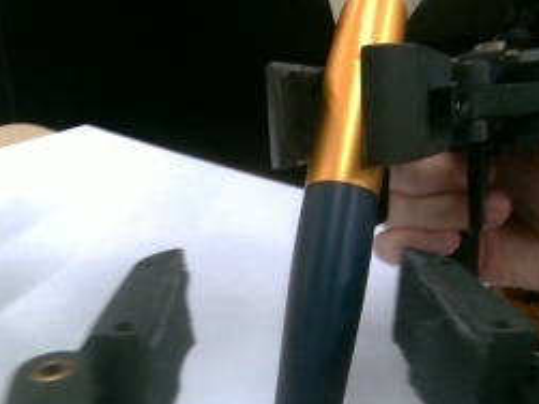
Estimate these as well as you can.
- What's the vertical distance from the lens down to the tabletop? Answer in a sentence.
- The camera is at 0.181 m.
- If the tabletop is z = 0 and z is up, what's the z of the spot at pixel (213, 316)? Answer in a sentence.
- Its height is 0.000 m.
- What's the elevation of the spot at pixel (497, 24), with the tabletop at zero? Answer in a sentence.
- Its height is 0.191 m.
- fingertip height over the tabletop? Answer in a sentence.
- The drop is 0.123 m.
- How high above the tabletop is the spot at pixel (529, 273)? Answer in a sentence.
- It's 0.099 m up.
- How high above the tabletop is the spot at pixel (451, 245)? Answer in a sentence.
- It's 0.112 m up.
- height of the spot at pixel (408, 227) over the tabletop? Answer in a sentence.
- Its height is 0.114 m.
